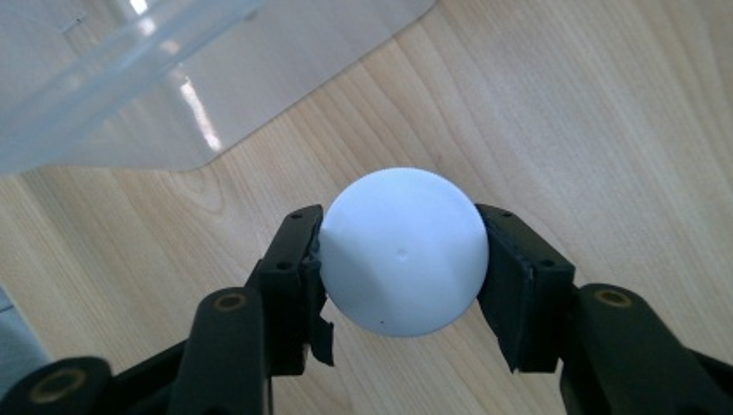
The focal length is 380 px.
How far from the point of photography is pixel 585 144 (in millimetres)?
172

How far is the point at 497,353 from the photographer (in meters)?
0.177

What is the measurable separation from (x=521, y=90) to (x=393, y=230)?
0.405 feet

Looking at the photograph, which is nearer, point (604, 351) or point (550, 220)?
point (604, 351)

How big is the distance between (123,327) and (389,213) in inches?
6.78

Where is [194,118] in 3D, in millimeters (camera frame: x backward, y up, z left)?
(-180, 44, 82)

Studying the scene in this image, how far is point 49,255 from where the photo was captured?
0.188 metres

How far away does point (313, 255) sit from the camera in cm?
8.3

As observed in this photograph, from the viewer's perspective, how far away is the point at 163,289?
0.185 meters

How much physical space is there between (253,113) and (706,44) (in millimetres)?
208

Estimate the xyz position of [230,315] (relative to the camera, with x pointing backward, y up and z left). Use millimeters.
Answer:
(-65, -18, 23)

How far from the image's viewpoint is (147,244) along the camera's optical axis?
0.184 m

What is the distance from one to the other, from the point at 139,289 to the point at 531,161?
200mm

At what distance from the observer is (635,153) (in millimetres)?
171

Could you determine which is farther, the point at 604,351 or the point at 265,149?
the point at 265,149

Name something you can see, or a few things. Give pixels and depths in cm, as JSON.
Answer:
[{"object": "white-capped bottle", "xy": [401, 251], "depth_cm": 8.5}]

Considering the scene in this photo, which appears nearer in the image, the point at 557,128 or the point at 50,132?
the point at 50,132

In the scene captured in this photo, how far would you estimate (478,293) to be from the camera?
88 mm
